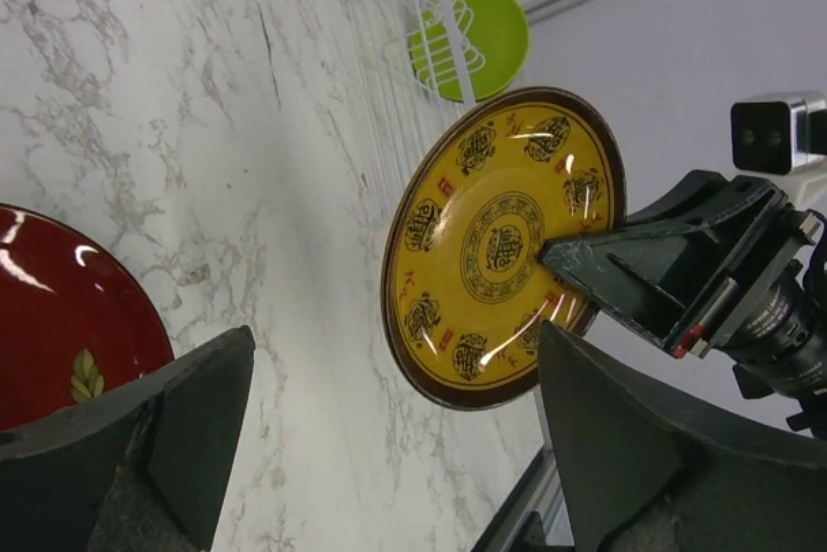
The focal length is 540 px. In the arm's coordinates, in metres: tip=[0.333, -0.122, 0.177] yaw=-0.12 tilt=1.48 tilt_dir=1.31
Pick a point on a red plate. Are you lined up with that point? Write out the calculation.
Red plate: pixel (55, 327)
Spot straight below the gripper: (60, 417)
Offset right in the picture ≈ -0.018 m
Offset up in the picture ≈ 0.033 m
Picture right, in the arm's axes = (cos(yaw), sin(yaw)) = (cos(-0.12), sin(-0.12)) = (0.993, -0.120)
Picture up, in the arm's axes = (-sin(yaw), cos(yaw)) = (0.120, 0.993)
Move = offset right × picture right + offset up × picture up = -0.018 × (0.993, -0.120) + 0.033 × (0.120, 0.993) = (-0.014, 0.035) m
New position = tip + move = (0.333, -0.122) + (-0.014, 0.035) = (0.319, -0.087) m
Distance to move = √((-0.014)² + 0.035²) = 0.038 m
Lined up (within 0.02 m)? 0.038 ≥ 0.02, so no
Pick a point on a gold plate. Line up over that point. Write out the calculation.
Gold plate: pixel (524, 171)
Spot straight below the gripper: (60, 417)
Offset right in the picture ≈ 0.067 m
Offset up in the picture ≈ 0.095 m
Picture right, in the arm's axes = (cos(yaw), sin(yaw)) = (cos(-0.12), sin(-0.12)) = (0.993, -0.120)
Picture up, in the arm's axes = (-sin(yaw), cos(yaw)) = (0.120, 0.993)
Move = offset right × picture right + offset up × picture up = 0.067 × (0.993, -0.120) + 0.095 × (0.120, 0.993) = (0.078, 0.086) m
New position = tip + move = (0.333, -0.122) + (0.078, 0.086) = (0.411, -0.036) m
Distance to move = √(0.078² + 0.086²) = 0.116 m
Already lined up (within 0.02 m)? 0.116 ≥ 0.02, so no
